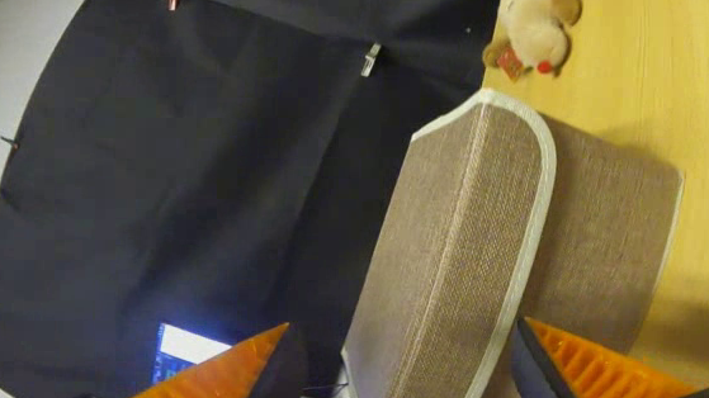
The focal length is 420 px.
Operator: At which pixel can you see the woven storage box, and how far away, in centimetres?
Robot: (501,264), 21 centimeters
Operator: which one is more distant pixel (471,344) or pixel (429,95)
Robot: Pixel (429,95).
